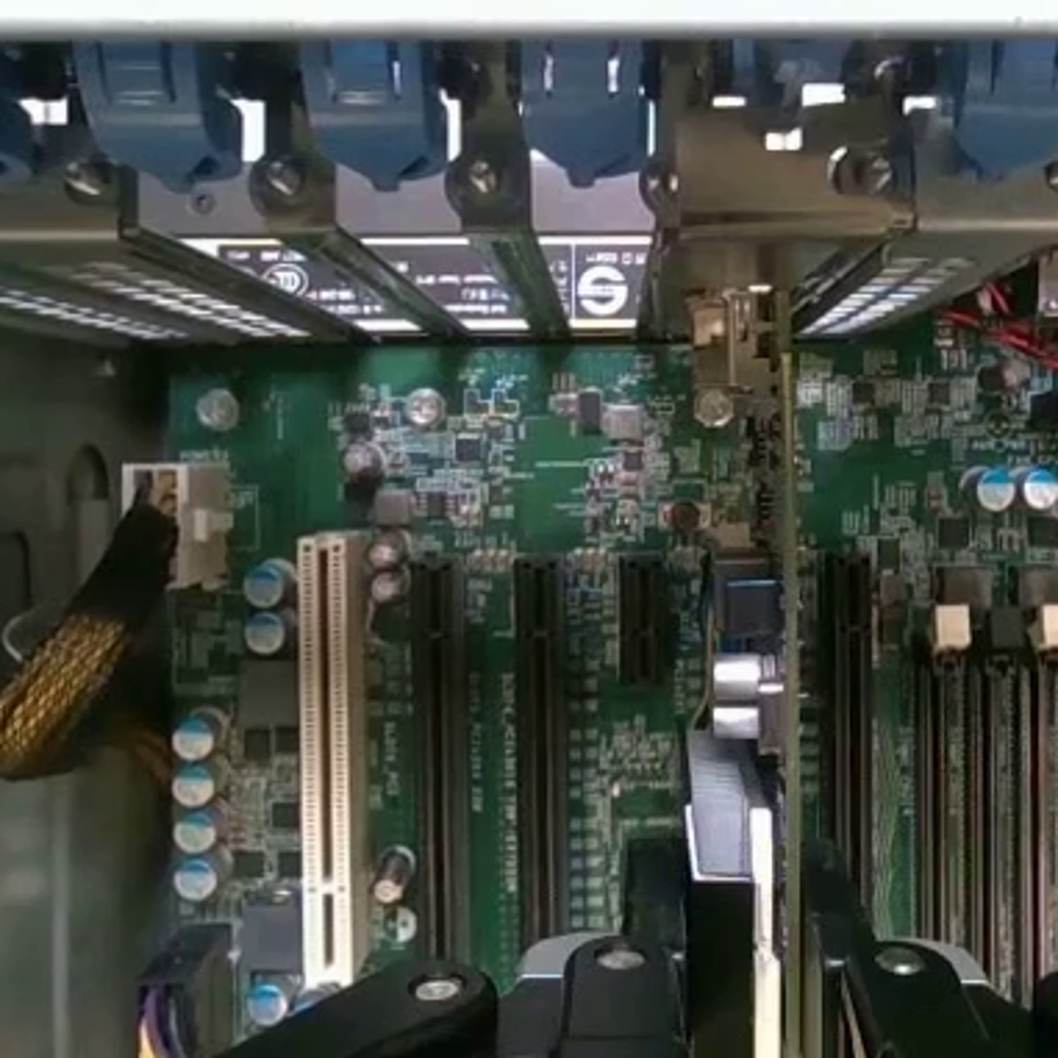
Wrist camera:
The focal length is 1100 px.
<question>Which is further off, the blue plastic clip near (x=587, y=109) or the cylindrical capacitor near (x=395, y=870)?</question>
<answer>cylindrical capacitor</answer>
